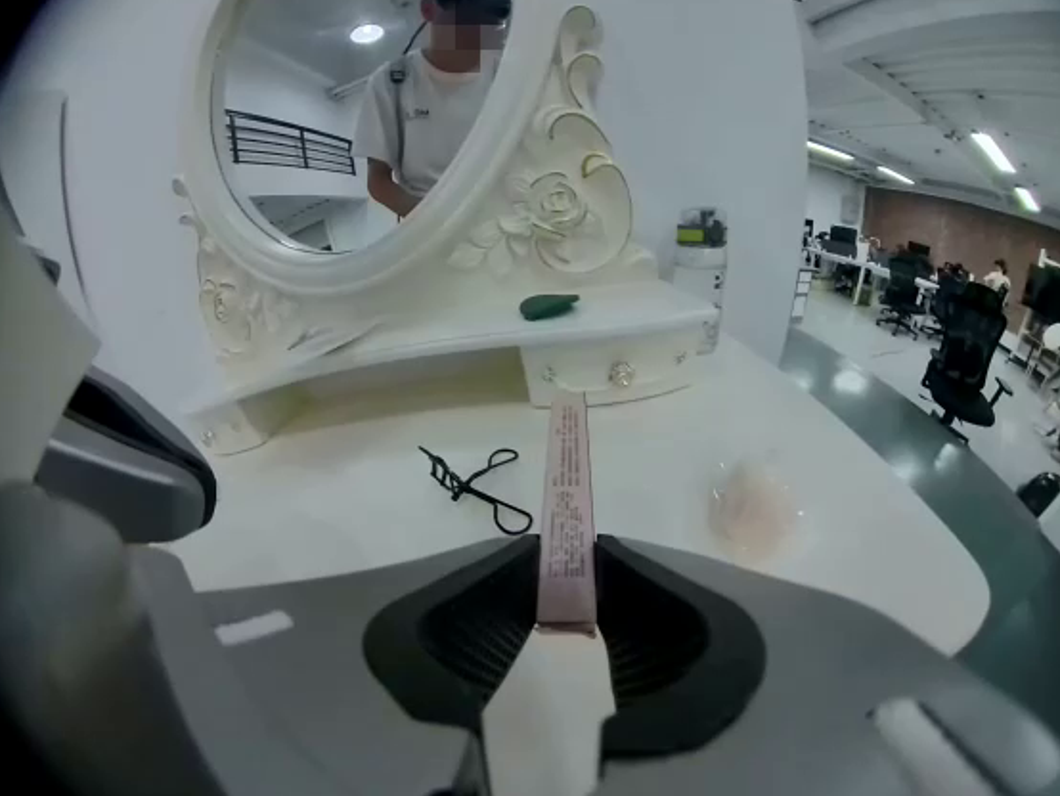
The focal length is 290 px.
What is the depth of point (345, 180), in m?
3.370
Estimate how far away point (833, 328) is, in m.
2.615
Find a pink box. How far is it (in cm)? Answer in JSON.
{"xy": [567, 469], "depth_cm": 12.8}
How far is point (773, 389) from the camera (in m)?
0.279
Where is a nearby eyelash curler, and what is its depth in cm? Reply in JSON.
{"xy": [473, 477], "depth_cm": 21.3}
